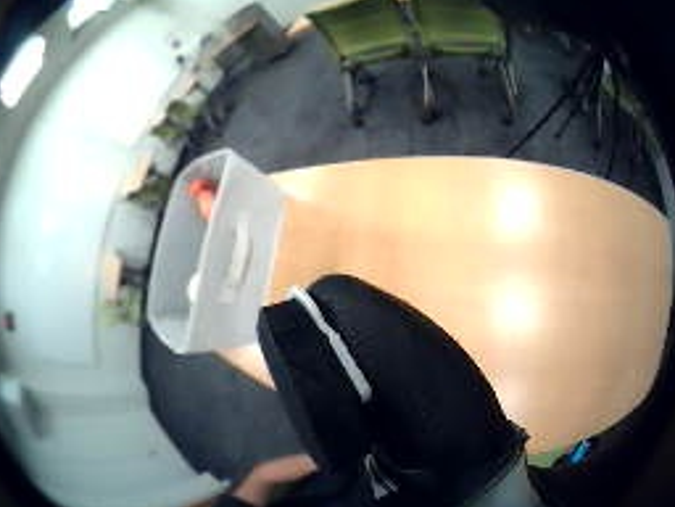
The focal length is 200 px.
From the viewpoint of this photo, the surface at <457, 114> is 108cm away.
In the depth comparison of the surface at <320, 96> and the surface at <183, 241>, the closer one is the surface at <183, 241>.
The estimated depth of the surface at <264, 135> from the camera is 170cm.
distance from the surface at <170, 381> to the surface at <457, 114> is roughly 333cm
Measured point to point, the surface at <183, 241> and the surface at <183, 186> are 14cm apart.
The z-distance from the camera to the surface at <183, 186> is 38cm.
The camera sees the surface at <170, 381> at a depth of 144cm.
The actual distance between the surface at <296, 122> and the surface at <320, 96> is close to 36cm.
